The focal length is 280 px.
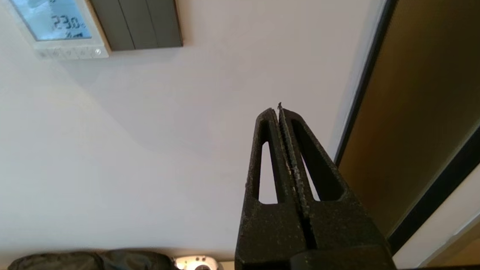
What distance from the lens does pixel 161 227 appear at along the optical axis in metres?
0.734

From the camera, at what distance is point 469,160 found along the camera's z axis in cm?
57.7

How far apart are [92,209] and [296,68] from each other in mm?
570

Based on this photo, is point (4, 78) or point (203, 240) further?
point (203, 240)

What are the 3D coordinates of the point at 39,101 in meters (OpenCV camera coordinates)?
(-0.313, -0.053, 0.429)

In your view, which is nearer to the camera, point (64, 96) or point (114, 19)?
point (114, 19)

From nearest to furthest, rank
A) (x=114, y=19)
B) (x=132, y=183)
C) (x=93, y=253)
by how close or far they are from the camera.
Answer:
1. (x=114, y=19)
2. (x=132, y=183)
3. (x=93, y=253)

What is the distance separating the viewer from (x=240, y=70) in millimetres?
403

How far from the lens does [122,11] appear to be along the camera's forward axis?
32.7cm

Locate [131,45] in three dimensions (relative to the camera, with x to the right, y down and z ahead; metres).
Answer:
(-0.142, -0.118, 0.360)

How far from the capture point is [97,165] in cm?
54.2

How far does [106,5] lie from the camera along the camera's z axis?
0.320 metres

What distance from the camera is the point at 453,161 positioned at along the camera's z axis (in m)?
0.595

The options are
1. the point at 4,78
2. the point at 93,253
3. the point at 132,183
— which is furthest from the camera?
the point at 93,253

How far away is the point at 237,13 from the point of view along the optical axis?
1.137ft

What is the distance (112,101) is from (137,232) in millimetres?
446

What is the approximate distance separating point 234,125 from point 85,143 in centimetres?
27.1

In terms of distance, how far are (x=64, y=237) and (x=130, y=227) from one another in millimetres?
190

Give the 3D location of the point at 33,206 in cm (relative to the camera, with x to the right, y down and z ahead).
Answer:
(-47.6, 16.4, 63.9)

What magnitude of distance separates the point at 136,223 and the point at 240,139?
0.402 meters

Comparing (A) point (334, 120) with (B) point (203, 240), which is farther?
(B) point (203, 240)

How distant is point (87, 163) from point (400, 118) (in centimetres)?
59.6

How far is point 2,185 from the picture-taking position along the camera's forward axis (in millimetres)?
579
